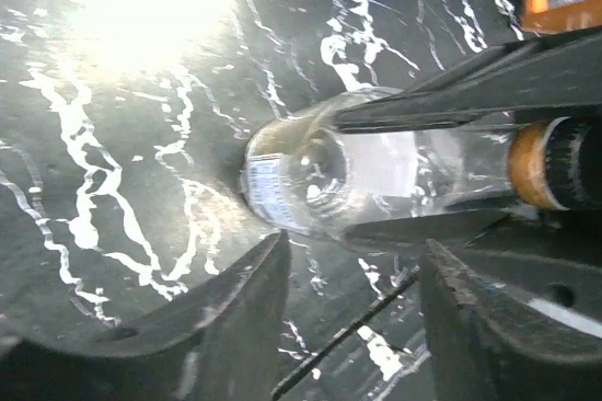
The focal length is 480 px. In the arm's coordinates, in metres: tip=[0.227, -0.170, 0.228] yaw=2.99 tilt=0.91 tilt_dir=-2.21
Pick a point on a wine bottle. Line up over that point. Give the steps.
Wine bottle: pixel (340, 173)
Going straight down, the gripper lands at: (197, 180)
Error right in the picture ≈ 0.021 m
Error up in the picture ≈ 0.017 m
Picture right, in the arm's axes = (cos(yaw), sin(yaw)) = (cos(2.99), sin(2.99)) = (-0.989, 0.151)
Picture up, in the arm's axes = (-sin(yaw), cos(yaw)) = (-0.151, -0.989)
Move = error right × picture right + error up × picture up = 0.021 × (-0.989, 0.151) + 0.017 × (-0.151, -0.989) = (-0.023, -0.014) m
Goal = tip + move = (0.227, -0.170) + (-0.023, -0.014) = (0.204, -0.184) m
Distance to move = √((-0.023)² + (-0.014)²) = 0.027 m
Lined up before the move (within 0.02 m)? 0.027 ≥ 0.02, so no
